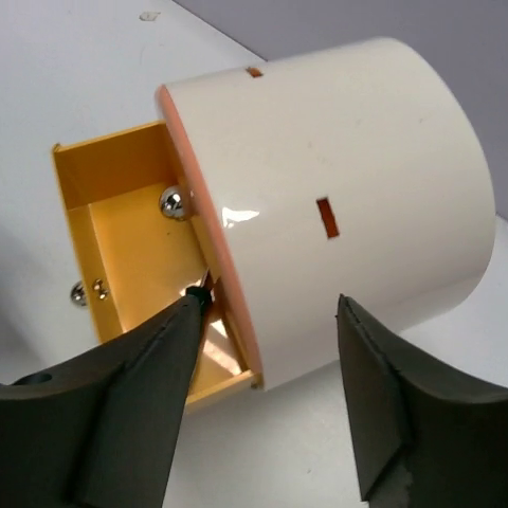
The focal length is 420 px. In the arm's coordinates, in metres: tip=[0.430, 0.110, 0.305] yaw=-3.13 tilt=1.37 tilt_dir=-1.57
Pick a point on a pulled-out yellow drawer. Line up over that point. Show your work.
Pulled-out yellow drawer: pixel (140, 256)
Spot straight below the gripper: (264, 376)
Error right in the image: about -0.110 m
Error up in the image: about 0.114 m
Image right, in the arm's axes = (cos(yaw), sin(yaw)) = (cos(-3.13), sin(-3.13)) = (-1.000, -0.012)
Image up, in the arm's axes = (-sin(yaw), cos(yaw)) = (0.012, -1.000)
Move = error right * image right + error up * image up = -0.110 * (-1.000, -0.012) + 0.114 * (0.012, -1.000) = (0.111, -0.113) m
Target = tip + move = (0.430, 0.110) + (0.111, -0.113) = (0.541, -0.003) m
Distance to move = sqrt(0.111^2 + (-0.113)^2) = 0.158 m
Lined up already (within 0.02 m)? 0.158 >= 0.02, so no
